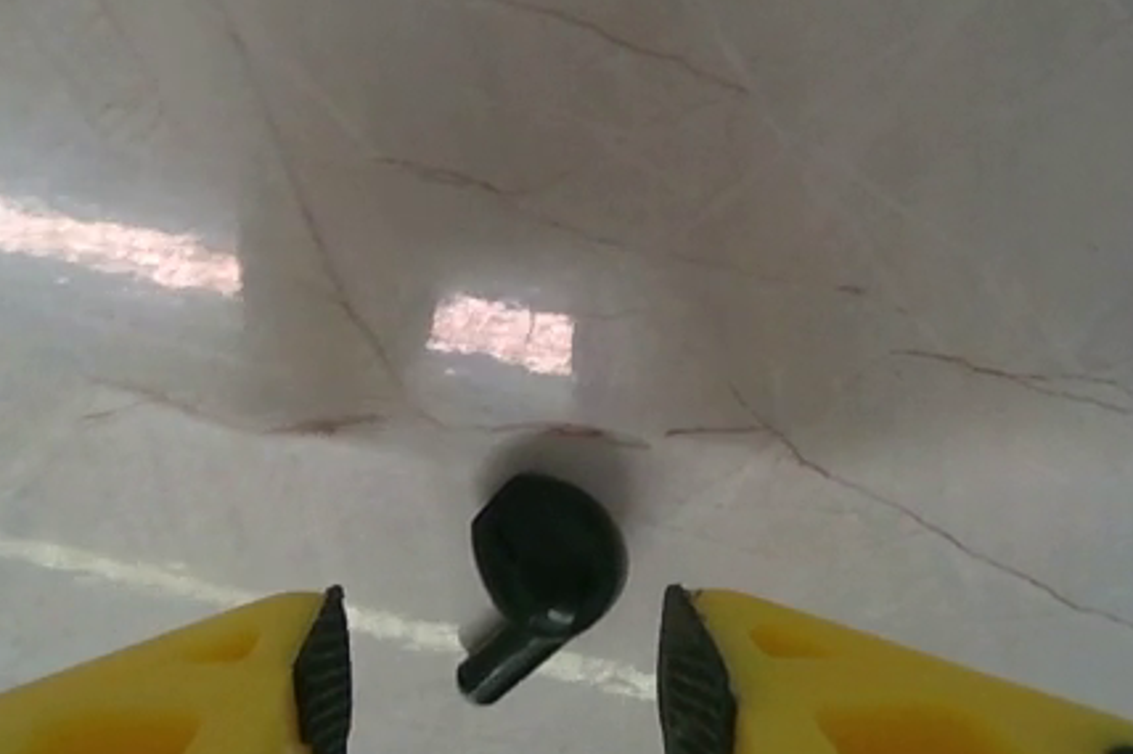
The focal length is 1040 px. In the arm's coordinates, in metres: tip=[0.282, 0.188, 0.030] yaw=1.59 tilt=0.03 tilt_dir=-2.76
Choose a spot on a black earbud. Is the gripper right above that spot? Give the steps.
Black earbud: at (541, 572)
Where the gripper would land: (502, 548)
Error right in the image ≈ 0.004 m
Error up in the image ≈ -0.002 m
Image right, in the arm's axes = (cos(yaw), sin(yaw)) = (cos(1.59), sin(1.59)) = (-0.019, 1.000)
Image up, in the arm's axes = (-sin(yaw), cos(yaw)) = (-1.000, -0.019)
Move = error right × image right + error up × image up = 0.004 × (-0.019, 1.000) + (-0.002) × (-1.000, -0.019) = (0.002, 0.004) m
New position = tip + move = (0.282, 0.188) + (0.002, 0.004) = (0.284, 0.192) m
Length of the move = √(0.002² + 0.004²) = 0.004 m
Lined up (within 0.02 m)? 0.004 < 0.02, so yes
